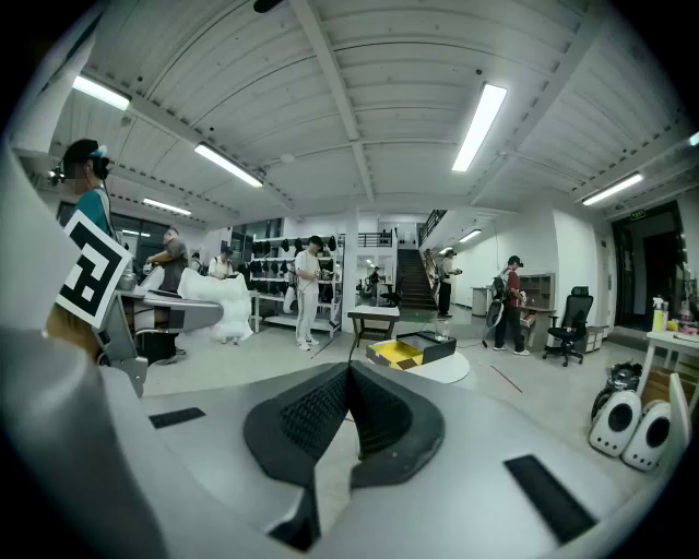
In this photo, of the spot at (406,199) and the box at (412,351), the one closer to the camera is the box at (412,351).
